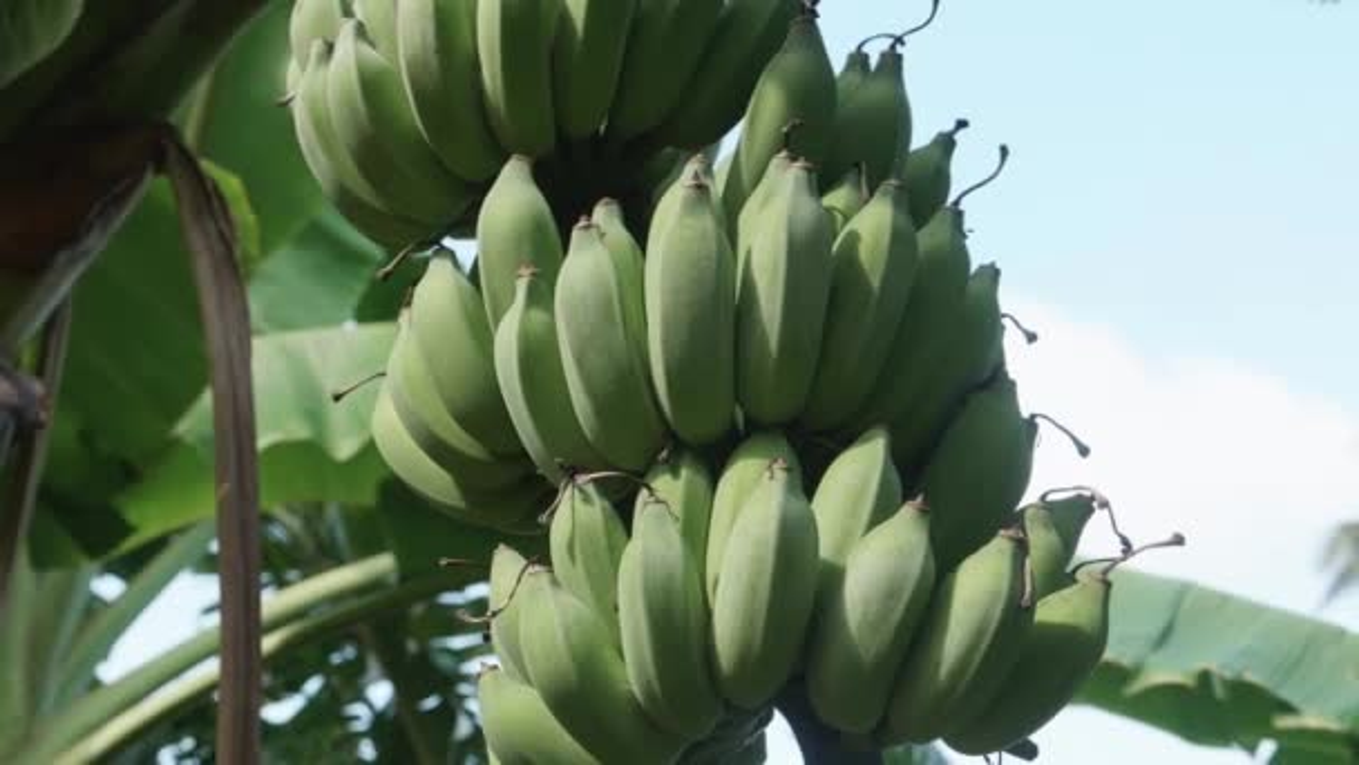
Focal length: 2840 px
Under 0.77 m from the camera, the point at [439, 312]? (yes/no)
no
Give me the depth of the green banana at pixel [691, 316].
approx. 1.35 m
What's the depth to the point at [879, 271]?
approx. 1.38 m
